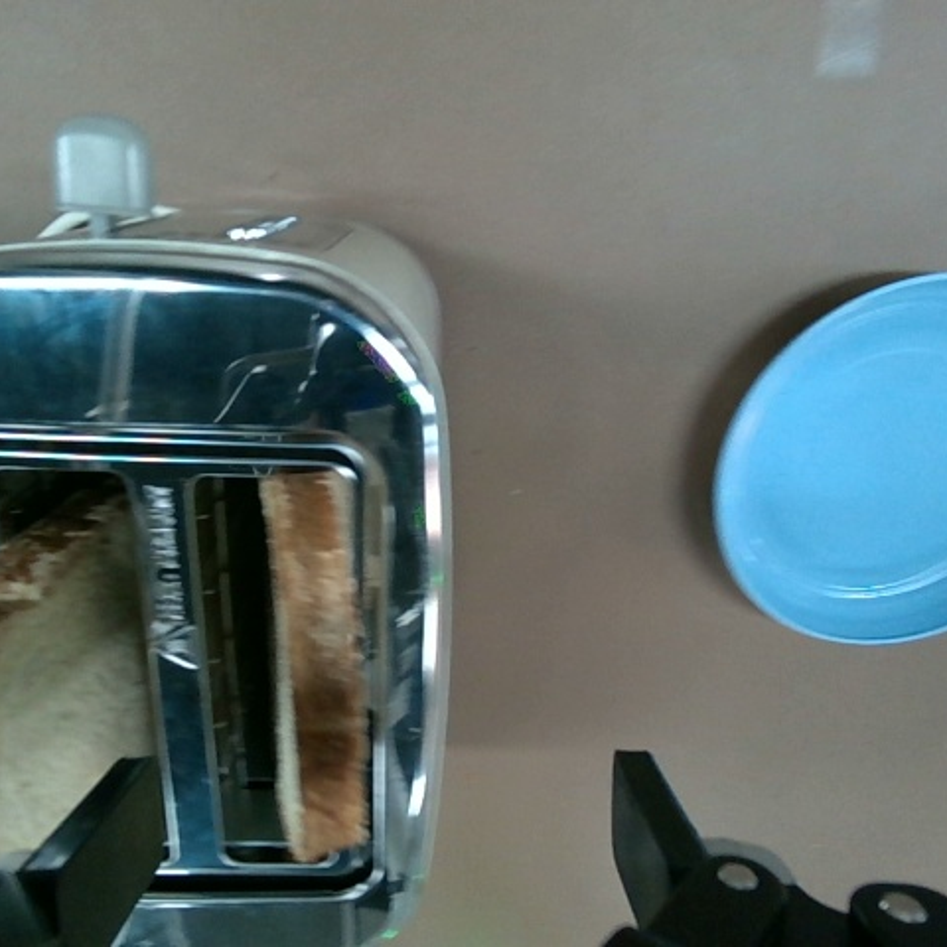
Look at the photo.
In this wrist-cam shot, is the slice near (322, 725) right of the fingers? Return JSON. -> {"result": false}
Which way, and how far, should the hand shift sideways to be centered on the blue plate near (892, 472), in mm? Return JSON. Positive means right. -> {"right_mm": 245}
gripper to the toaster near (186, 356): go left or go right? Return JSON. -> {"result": "left"}
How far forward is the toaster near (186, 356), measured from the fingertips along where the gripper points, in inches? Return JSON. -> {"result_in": 1.1}
